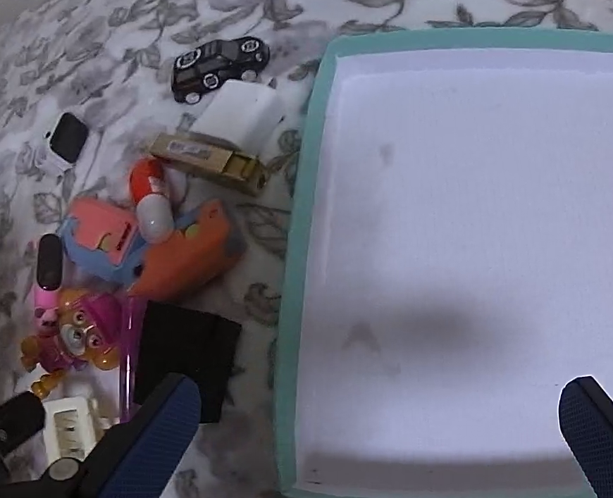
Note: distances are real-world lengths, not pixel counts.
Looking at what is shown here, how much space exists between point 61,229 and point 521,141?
1.009ft

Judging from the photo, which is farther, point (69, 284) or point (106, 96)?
point (106, 96)

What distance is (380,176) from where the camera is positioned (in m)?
0.216

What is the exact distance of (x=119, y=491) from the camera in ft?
0.230

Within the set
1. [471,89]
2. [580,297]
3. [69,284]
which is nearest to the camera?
[580,297]

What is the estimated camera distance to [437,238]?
7.65 inches

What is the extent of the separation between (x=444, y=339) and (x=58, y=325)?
0.214 m

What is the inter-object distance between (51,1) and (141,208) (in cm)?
61.2

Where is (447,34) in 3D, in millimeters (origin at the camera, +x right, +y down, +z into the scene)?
(73, -119, 209)

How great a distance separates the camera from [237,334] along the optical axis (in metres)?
0.203

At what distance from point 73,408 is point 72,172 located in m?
0.189

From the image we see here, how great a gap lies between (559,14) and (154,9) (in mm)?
368

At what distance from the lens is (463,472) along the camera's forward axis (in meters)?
0.152

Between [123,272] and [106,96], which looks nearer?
[123,272]

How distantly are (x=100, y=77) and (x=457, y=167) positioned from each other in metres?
0.326

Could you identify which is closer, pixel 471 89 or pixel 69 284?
pixel 471 89

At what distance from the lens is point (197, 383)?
0.589 feet

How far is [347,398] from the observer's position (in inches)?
7.08

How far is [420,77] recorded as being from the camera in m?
0.234

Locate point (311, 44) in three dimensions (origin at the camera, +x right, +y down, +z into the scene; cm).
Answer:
(0.0, -14.0, 27.6)

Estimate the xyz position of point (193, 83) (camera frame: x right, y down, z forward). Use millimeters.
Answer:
(-81, -112, 277)

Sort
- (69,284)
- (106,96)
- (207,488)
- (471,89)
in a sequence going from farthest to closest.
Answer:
(106,96), (69,284), (471,89), (207,488)

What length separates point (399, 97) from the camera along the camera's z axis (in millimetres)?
233
